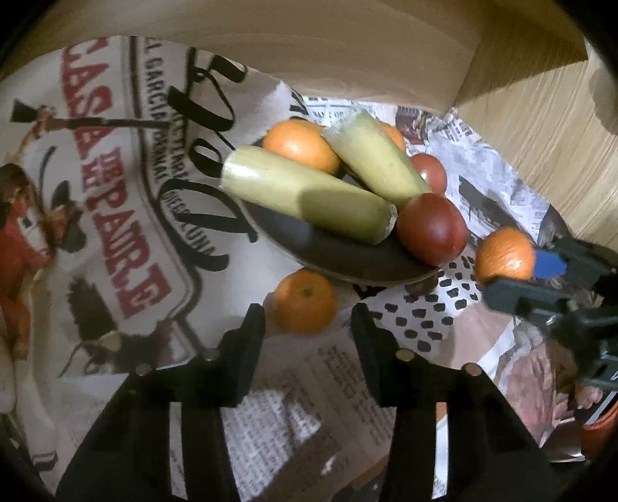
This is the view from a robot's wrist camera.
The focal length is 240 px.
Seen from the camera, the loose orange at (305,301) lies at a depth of 0.115m.
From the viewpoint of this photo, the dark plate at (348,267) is 0.140m away.
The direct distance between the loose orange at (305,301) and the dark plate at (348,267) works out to 0.039m.
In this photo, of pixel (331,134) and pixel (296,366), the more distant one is pixel (331,134).
